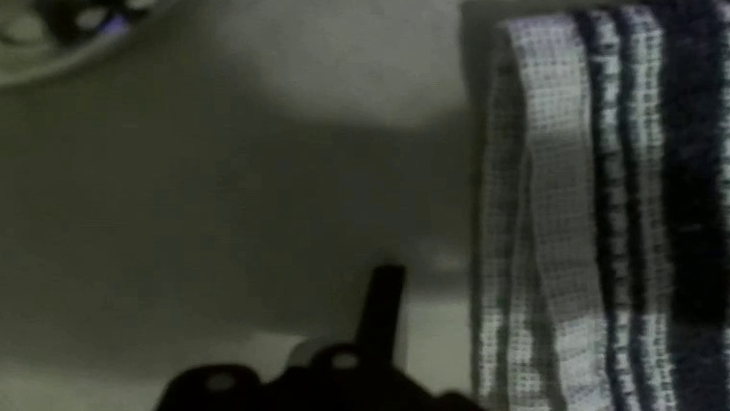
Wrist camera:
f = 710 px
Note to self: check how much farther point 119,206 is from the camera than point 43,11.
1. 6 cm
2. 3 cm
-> 1.
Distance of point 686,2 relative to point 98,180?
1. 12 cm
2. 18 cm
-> 1.
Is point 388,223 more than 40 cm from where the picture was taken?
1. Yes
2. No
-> 2.
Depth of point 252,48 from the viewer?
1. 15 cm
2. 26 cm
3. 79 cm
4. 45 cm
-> 1.
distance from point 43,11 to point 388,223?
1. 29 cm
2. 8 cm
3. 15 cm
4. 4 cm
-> 2.
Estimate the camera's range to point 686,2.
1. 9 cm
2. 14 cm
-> 2.
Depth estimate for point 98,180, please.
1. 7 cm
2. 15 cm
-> 2.
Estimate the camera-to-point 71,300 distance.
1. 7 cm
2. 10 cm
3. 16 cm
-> 3.
